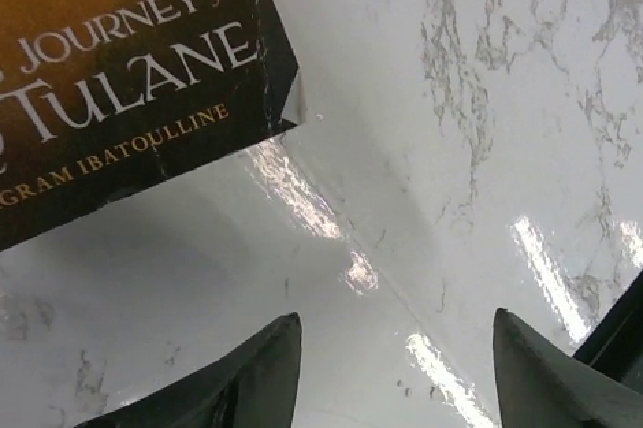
Input: Is the brown Edward Tulane book less than 5 centimeters away from the gripper tips or not?
Output: No.
